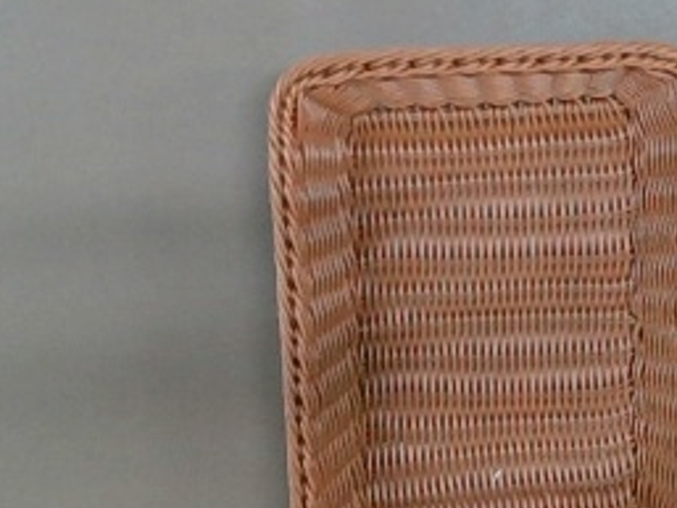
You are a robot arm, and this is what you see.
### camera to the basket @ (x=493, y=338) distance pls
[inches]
Around 24.9 inches.

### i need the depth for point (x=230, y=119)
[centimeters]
Somewhere near 63.0 centimeters.

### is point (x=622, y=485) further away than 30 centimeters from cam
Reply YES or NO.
YES

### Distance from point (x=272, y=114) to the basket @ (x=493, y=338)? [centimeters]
It comes to 19.4 centimeters.

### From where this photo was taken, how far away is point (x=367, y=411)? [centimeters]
It's roughly 65.5 centimeters from the lens.

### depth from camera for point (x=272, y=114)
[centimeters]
Around 57.7 centimeters.

